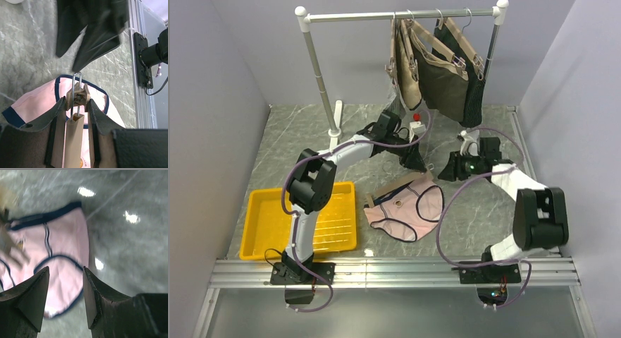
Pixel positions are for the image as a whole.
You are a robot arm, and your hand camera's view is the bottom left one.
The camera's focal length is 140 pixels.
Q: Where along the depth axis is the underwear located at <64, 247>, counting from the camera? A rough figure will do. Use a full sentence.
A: The underwear located at <64, 247> sits 25 cm from the camera.
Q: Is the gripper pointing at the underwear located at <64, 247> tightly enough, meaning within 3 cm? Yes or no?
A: No.
